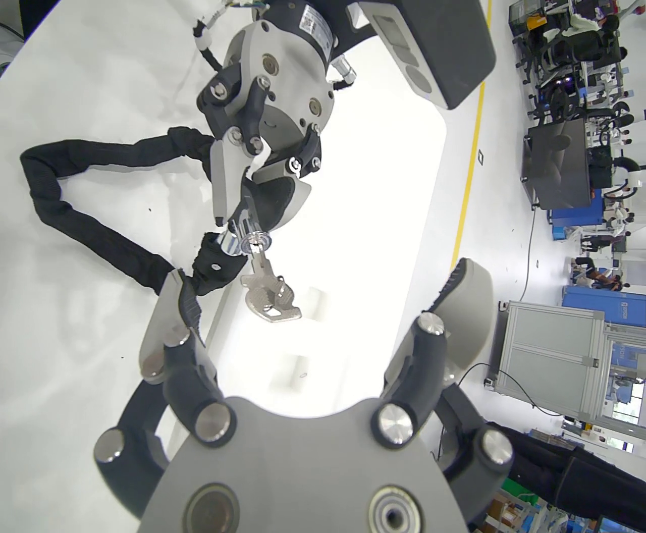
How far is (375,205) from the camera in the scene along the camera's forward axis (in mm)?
419

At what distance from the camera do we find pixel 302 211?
0.337 meters

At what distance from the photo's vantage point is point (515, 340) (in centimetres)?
234.9

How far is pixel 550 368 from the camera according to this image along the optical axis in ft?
6.813

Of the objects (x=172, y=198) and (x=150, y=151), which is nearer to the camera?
(x=150, y=151)

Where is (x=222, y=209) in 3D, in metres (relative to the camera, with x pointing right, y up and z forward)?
(-0.051, 0.030, 0.141)

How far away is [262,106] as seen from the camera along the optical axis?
0.135 meters

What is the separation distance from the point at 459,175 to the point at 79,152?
2352 mm

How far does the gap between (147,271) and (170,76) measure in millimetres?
211

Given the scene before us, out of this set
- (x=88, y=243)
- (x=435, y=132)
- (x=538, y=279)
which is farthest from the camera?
(x=538, y=279)

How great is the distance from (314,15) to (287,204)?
0.420ft

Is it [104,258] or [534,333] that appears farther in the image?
[534,333]

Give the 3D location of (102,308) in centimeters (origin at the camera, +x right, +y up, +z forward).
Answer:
(-19.7, -4.5, 22.5)

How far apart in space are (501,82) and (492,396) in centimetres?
375.6

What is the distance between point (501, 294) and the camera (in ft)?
8.591

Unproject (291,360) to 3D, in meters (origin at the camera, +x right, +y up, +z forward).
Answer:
(-0.022, -0.126, 0.304)

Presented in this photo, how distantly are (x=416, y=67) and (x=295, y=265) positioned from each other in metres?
0.221

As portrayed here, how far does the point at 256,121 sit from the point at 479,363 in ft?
9.842

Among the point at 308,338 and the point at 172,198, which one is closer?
the point at 172,198

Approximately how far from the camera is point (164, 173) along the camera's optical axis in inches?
9.75

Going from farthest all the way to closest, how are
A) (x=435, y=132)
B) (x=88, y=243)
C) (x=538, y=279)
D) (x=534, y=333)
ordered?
1. (x=538, y=279)
2. (x=534, y=333)
3. (x=435, y=132)
4. (x=88, y=243)

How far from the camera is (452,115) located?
1.873 metres

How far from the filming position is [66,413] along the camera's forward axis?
0.691ft
